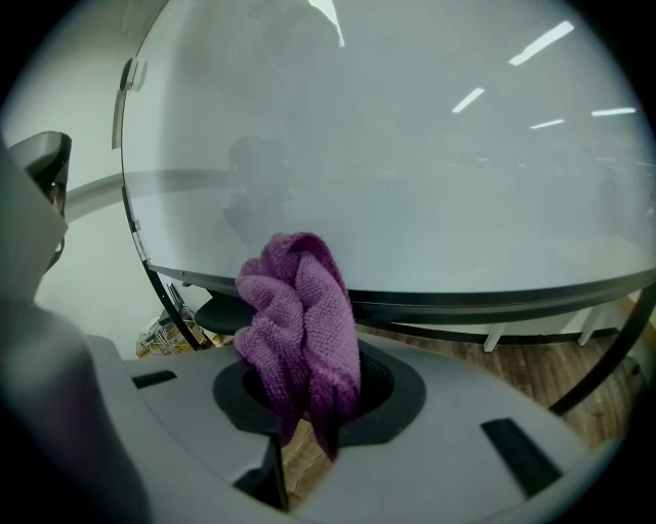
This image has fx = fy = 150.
How far away does the spot at (446, 338) sit from the point where this was shot (m)?
0.697 m
So how far away from us is the spot at (218, 311) in this picture (m)?
0.707 m
What is the depth value of the spot at (416, 341) (m)?
0.768 m
At what distance from the camera does the spot at (387, 329) appear (m)?
0.877 m
Tell me the distance from the viewpoint to the spot at (200, 341). Answer in m.
0.909 m
